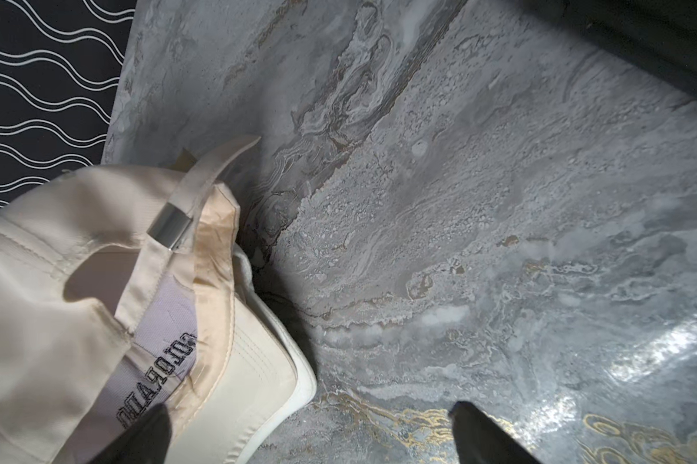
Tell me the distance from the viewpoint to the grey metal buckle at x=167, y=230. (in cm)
17.5 cm.
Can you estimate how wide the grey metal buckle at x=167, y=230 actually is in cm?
1.9 cm.
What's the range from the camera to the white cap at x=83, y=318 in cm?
17.0 cm.
